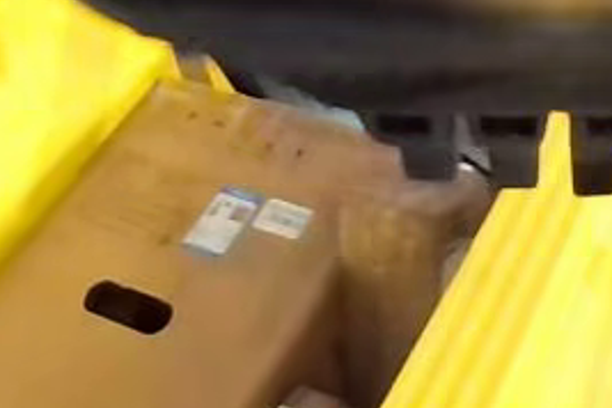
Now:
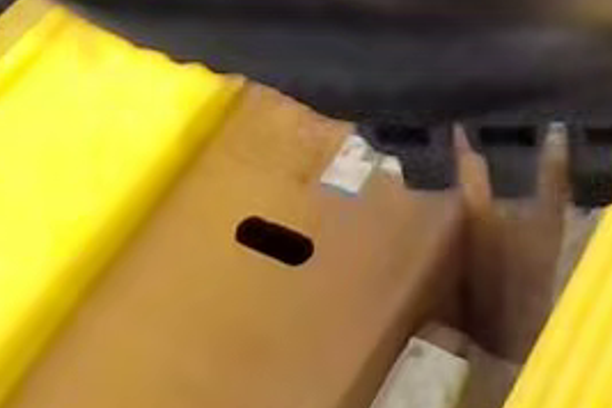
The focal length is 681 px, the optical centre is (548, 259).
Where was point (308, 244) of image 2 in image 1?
[166, 309]
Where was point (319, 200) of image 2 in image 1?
[181, 262]
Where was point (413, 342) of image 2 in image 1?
out of view
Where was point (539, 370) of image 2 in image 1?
out of view
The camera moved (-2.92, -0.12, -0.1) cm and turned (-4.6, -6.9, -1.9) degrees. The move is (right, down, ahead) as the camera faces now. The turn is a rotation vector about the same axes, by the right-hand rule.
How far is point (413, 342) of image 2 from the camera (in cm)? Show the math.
Match in image 1: out of view, so can't triangulate
Depth ≈ 47.6 cm
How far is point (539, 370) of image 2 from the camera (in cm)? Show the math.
Match in image 1: out of view, so can't triangulate
Depth ≈ 29.9 cm
